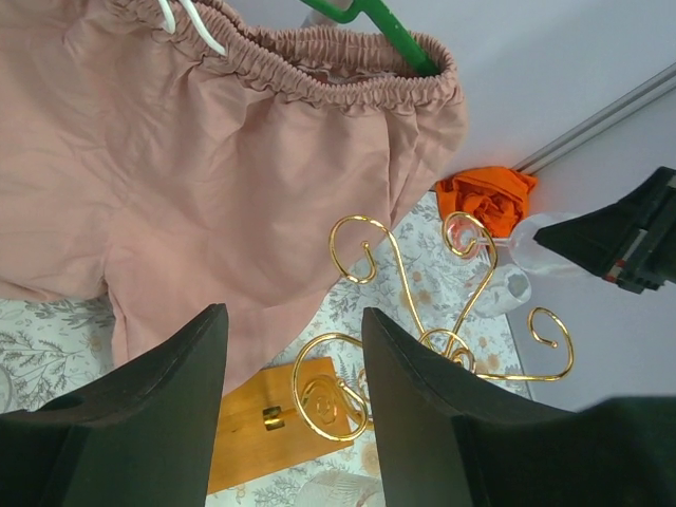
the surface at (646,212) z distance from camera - 15.0in
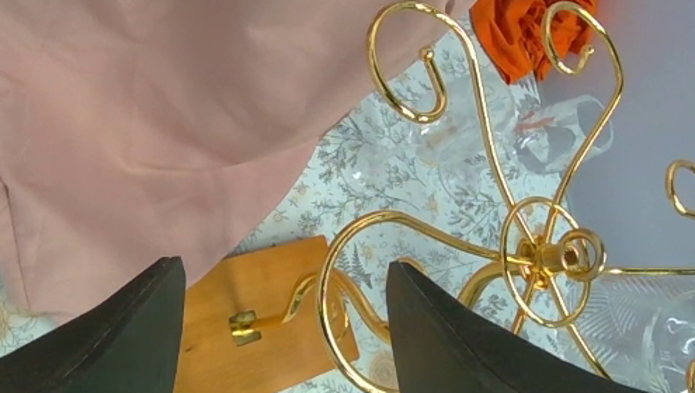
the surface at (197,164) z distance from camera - 18.5in
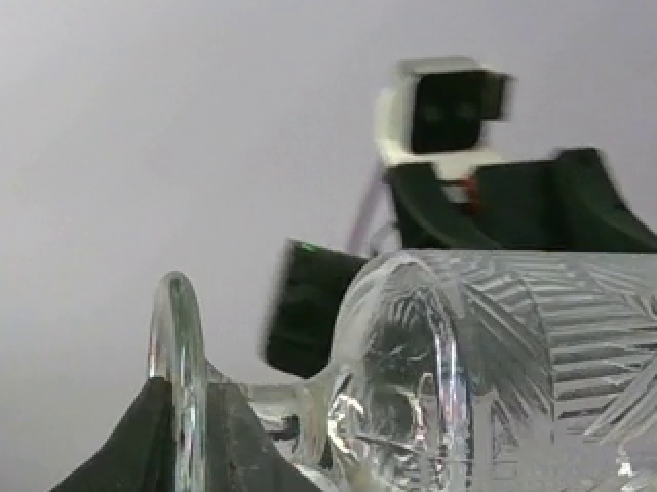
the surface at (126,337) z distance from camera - 33.3in
